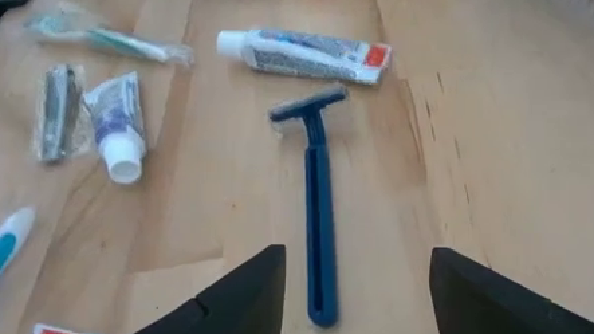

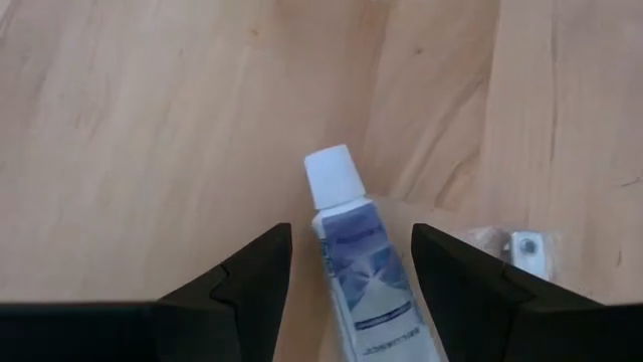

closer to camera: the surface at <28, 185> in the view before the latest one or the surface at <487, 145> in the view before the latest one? The surface at <487, 145> in the view before the latest one is closer to the camera.
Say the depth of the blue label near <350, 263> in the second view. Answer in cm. About 10 centimetres.
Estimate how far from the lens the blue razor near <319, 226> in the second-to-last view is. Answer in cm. It's about 18 centimetres away.
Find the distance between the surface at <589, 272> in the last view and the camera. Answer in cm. Approximately 12 centimetres.
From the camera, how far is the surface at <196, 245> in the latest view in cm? Somewhere near 11 centimetres.
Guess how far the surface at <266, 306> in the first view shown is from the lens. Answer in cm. About 8 centimetres.
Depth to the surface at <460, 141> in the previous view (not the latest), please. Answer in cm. The camera is 20 centimetres from the surface at <460, 141> in the previous view (not the latest).
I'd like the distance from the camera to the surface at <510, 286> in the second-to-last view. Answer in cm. Maybe 8 centimetres.
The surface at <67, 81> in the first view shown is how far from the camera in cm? Its depth is about 29 centimetres.
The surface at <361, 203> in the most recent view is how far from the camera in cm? It's 11 centimetres away.
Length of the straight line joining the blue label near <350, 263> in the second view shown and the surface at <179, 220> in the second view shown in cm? I'd say 6 centimetres.
